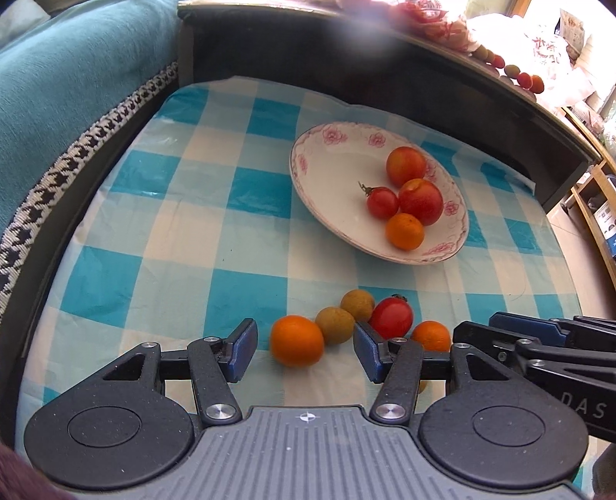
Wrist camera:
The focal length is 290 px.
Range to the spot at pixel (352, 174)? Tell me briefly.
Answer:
From where the picture was taken, the spot at pixel (352, 174) is about 286 mm away.
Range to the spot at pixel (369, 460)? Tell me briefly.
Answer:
From where the picture was taken, the spot at pixel (369, 460) is about 44 mm away.
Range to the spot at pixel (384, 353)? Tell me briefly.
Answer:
From where the picture was taken, the spot at pixel (384, 353) is about 105 mm away.
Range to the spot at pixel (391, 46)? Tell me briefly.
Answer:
From where the picture was taken, the spot at pixel (391, 46) is about 233 mm away.
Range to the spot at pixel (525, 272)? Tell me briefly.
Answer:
From where the picture was taken, the spot at pixel (525, 272) is about 275 mm away.
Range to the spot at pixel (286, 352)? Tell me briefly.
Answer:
From where the picture was taken, the spot at pixel (286, 352) is about 166 mm away.
